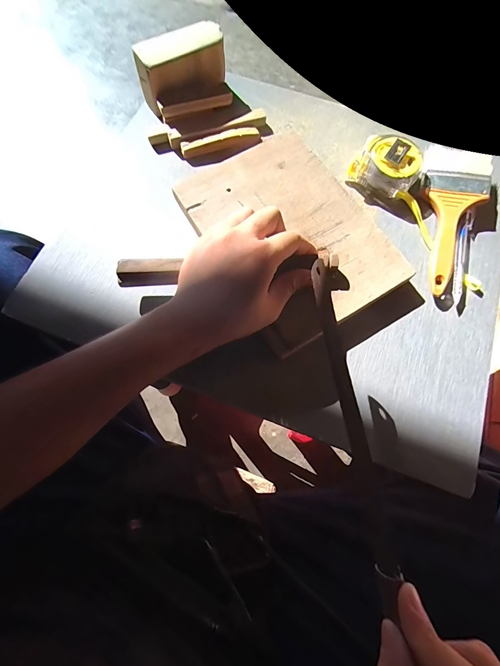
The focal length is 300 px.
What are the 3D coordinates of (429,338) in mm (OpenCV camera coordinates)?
(176, 6, 299)

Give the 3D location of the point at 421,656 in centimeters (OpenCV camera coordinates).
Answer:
(8.3, 15.6, 14.7)

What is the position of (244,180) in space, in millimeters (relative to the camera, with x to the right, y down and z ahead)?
(-6, -165, 328)

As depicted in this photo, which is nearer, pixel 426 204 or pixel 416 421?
pixel 416 421

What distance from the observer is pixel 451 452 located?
26.5 centimetres

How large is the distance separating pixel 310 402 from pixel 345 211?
201 mm

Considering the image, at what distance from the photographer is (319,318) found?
285 millimetres

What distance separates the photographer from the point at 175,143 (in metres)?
0.36

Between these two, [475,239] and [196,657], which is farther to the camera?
[475,239]

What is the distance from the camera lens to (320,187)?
12.93 inches

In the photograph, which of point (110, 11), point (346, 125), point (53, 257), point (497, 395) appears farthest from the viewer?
point (110, 11)

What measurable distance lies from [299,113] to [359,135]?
81 mm

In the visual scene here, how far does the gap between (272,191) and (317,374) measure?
0.20 metres

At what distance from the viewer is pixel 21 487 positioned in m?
0.24

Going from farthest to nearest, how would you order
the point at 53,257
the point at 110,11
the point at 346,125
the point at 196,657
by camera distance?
the point at 110,11 > the point at 346,125 > the point at 53,257 > the point at 196,657

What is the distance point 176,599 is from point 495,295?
420 millimetres

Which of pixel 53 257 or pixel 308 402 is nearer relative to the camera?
pixel 308 402

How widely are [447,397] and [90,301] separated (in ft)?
1.18

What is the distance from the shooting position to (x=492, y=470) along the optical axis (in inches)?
13.84

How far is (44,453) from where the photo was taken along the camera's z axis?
0.786ft

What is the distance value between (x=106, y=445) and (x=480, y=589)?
1.315 feet

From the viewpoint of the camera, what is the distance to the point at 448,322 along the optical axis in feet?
1.00

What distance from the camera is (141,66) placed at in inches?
13.12
